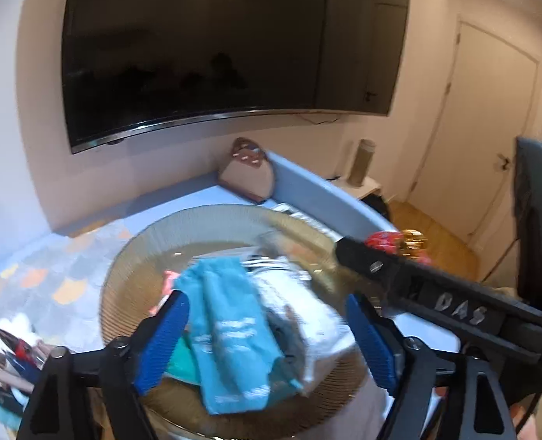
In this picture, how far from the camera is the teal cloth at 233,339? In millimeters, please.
Around 159 mm.
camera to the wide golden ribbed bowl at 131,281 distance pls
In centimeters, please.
22.4 cm, roughly.
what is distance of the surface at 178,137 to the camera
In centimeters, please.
Estimated at 42.8 cm.
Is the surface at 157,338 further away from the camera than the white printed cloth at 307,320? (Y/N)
N.
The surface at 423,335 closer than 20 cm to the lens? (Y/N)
N.
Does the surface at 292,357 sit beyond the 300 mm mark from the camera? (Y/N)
N.
